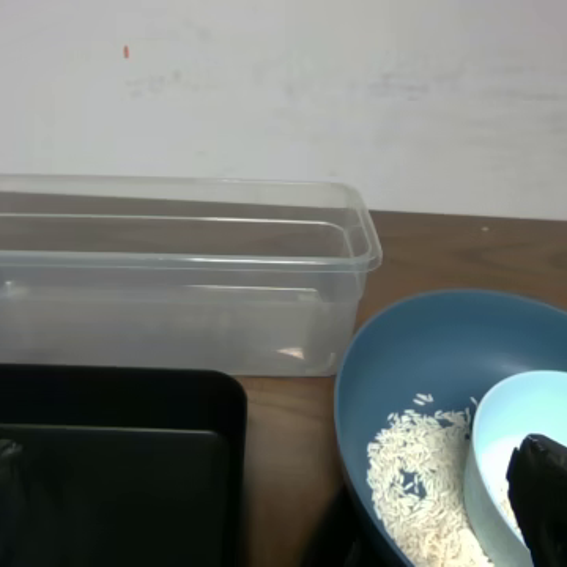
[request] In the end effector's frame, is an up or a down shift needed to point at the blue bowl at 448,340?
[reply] Down.
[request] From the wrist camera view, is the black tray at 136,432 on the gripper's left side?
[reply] Yep.
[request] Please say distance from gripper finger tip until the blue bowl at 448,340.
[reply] 9.9 in.
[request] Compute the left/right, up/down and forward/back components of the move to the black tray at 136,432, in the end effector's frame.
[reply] 3.3 in to the left / 5.8 in down / 6.8 in forward.
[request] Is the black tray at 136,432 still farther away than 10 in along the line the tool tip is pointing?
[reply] Nope.
